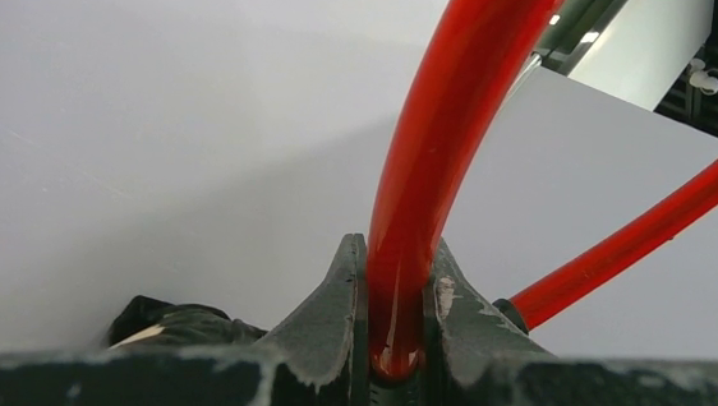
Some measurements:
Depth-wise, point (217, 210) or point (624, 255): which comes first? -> point (624, 255)
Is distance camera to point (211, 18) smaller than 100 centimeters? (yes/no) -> yes
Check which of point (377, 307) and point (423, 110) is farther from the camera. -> point (377, 307)
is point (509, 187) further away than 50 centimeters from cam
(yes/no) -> yes
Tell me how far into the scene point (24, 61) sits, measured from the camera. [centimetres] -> 59.5 centimeters
